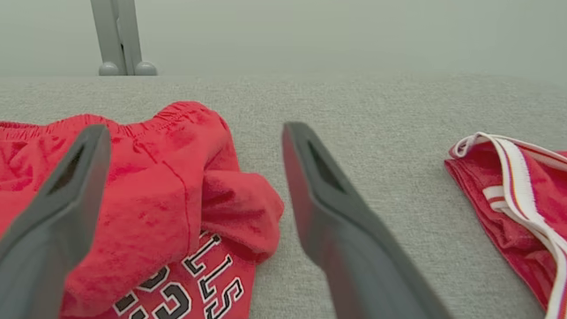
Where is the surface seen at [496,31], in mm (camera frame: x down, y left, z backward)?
(-215, -345, -790)

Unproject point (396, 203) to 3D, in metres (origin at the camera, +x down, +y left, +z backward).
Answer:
(0.027, -0.071, -0.316)

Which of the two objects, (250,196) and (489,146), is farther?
(489,146)

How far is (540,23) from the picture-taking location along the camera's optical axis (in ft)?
2.594

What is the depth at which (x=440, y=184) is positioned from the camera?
1.103ft

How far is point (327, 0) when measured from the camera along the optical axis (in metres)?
0.715

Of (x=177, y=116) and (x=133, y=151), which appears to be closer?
(x=133, y=151)

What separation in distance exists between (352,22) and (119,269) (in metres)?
0.658

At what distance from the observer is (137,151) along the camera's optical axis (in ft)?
0.761

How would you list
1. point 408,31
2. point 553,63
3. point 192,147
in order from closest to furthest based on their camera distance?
point 192,147 → point 408,31 → point 553,63

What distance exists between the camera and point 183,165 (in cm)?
20.6

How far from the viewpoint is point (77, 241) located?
8.0cm

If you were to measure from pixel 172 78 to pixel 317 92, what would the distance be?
0.486 feet

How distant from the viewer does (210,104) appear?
0.403 meters

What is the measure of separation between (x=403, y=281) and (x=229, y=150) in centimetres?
19.6

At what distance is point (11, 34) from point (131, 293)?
0.691 m

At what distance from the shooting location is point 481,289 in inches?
10.69
